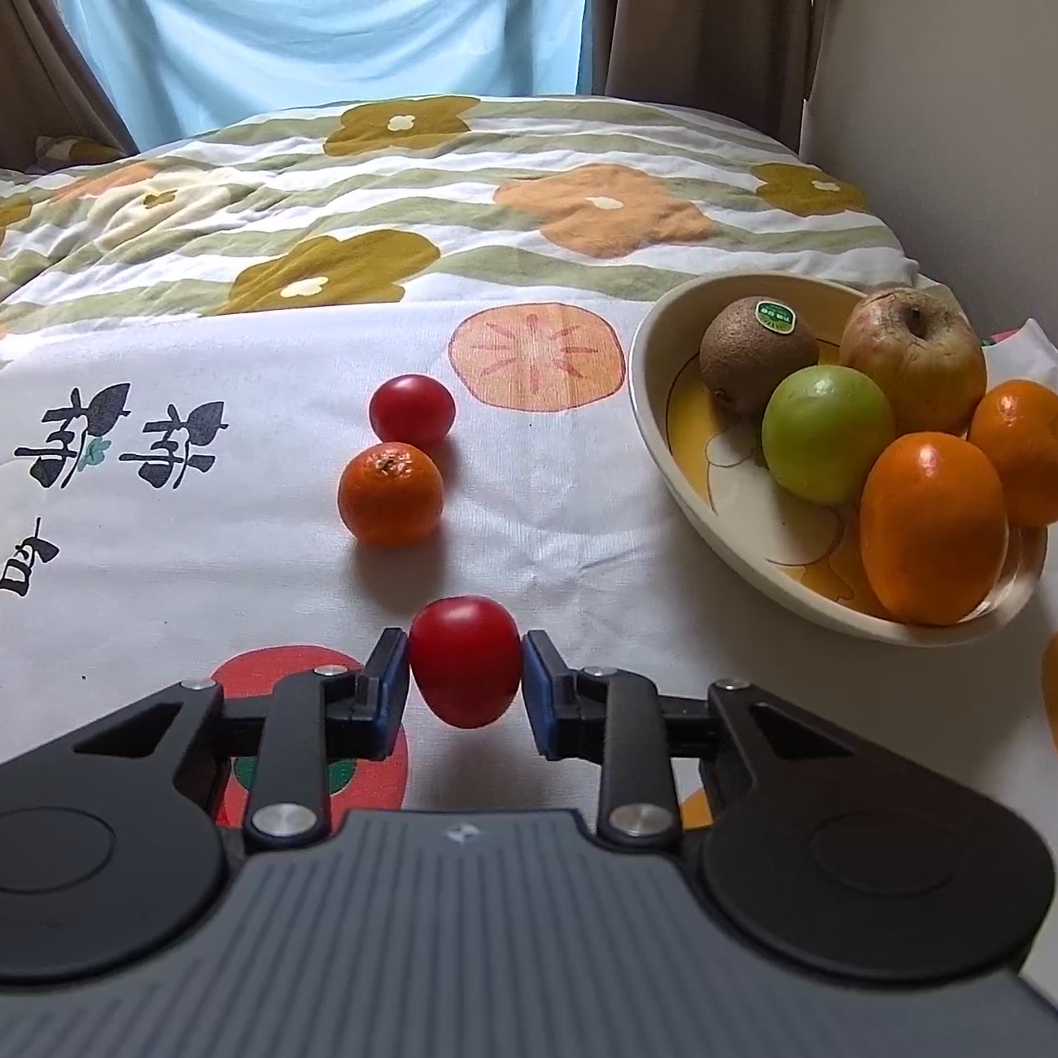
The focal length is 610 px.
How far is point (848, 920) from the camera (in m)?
0.036
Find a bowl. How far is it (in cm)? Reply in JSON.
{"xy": [793, 548], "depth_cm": 19.7}
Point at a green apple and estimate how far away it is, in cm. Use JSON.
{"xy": [828, 424], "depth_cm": 17.9}
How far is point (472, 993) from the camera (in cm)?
3.5
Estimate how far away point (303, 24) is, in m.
1.081
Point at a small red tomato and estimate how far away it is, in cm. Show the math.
Location: (462, 644)
Edges: (460, 596), (471, 728)
Apparent size = sqrt((471 - 460)^2 + (728 - 596)^2) = 132 px
Actual size ≈ 3.1 cm
Distance from the camera = focal length * actual size / apparent size = 610 * 3.1 / 132 = 14.3 cm
